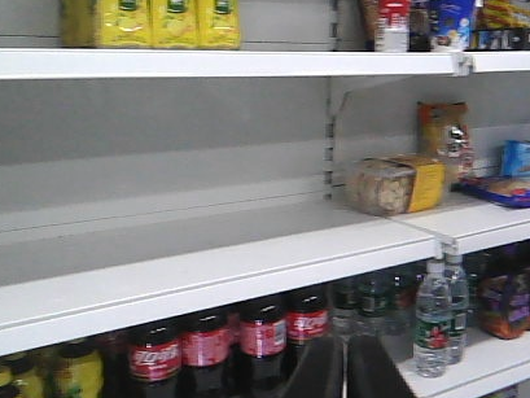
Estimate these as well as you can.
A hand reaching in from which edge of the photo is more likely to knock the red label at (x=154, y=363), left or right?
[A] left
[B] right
A

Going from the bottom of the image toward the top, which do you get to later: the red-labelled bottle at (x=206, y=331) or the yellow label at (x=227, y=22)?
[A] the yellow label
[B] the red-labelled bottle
A

